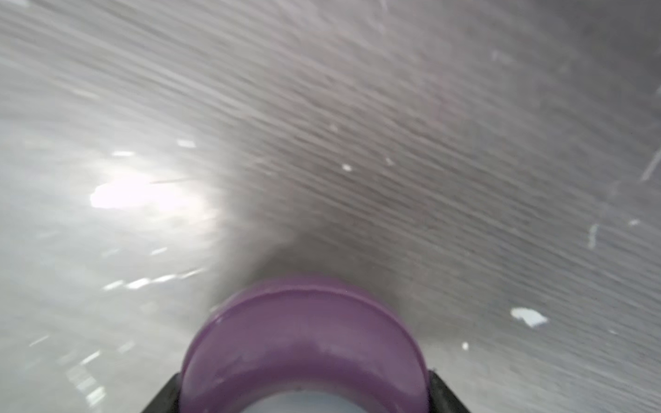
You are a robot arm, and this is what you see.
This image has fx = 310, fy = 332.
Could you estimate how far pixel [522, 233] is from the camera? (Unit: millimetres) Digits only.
95
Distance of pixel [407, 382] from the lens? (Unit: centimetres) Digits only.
7.8
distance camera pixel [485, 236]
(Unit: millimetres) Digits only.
94
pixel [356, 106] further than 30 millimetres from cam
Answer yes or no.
Yes.
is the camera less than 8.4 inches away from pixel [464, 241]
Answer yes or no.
Yes.
